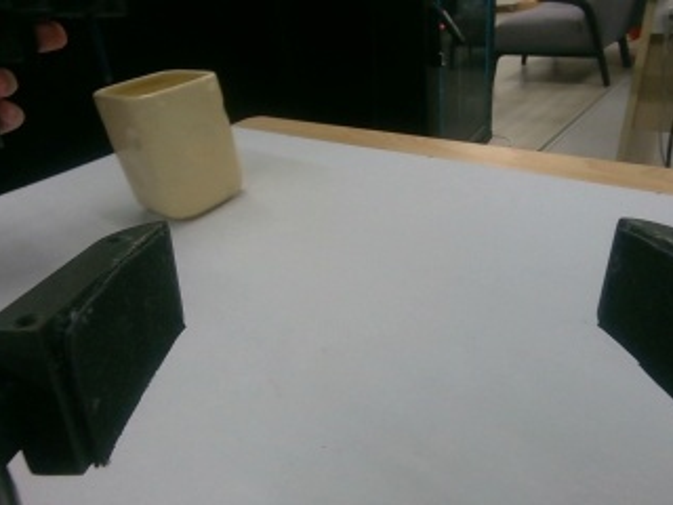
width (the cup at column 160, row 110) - 0.097 meters
